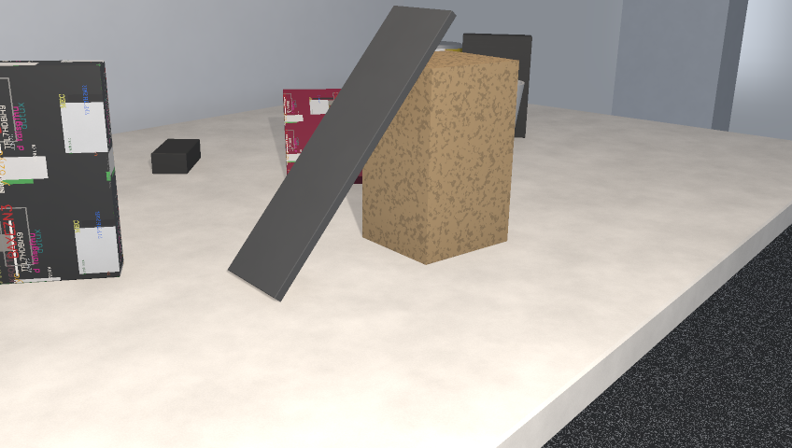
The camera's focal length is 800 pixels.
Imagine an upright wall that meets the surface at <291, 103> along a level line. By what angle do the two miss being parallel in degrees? 58
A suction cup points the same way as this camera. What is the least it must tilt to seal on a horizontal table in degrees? 72
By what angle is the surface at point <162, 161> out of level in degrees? 90
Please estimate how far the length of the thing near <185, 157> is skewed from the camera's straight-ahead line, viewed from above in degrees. 2
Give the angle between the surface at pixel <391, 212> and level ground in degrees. 90
